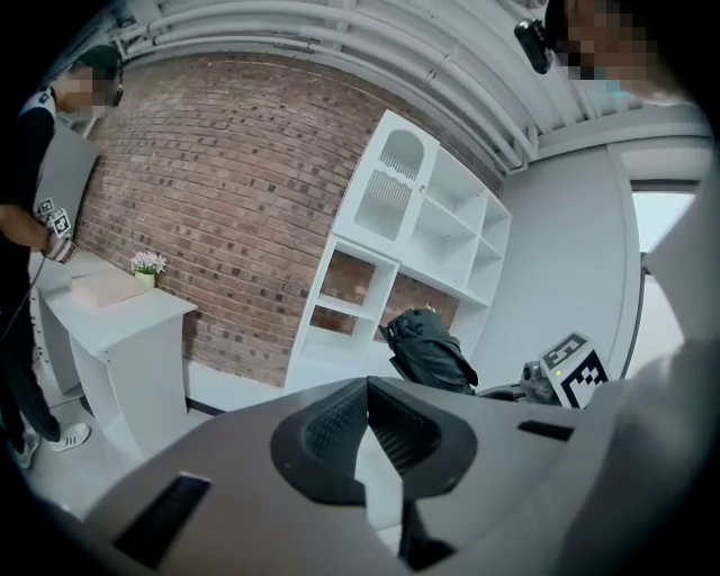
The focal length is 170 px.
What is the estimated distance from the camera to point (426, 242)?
934 mm

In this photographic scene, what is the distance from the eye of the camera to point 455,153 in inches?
38.73

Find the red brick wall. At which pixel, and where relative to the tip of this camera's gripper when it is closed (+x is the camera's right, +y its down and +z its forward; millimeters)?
[214, 190], offset (-757, -553, 524)

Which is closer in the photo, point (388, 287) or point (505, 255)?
point (388, 287)

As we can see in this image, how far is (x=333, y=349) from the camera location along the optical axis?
795mm

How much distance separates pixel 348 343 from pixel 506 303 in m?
1.147

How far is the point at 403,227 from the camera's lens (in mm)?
628

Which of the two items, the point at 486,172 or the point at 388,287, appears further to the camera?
the point at 486,172

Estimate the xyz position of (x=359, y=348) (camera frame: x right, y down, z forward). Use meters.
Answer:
(-0.005, 0.269, 0.732)

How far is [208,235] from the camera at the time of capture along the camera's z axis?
0.666 metres

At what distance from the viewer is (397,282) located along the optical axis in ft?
3.296

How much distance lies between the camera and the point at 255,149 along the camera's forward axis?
0.656 meters

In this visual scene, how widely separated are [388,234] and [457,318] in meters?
0.815

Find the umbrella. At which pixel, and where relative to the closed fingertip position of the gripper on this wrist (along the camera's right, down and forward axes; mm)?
(429,349), offset (65, 12, 56)

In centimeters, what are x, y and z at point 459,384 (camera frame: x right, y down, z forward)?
(11.0, 10.7, 15.7)

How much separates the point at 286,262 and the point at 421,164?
77.6cm

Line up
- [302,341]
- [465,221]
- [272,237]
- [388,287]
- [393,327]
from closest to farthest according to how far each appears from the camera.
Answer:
[393,327]
[302,341]
[388,287]
[272,237]
[465,221]

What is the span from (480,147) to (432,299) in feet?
4.405

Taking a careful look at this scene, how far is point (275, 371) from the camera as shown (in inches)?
33.81
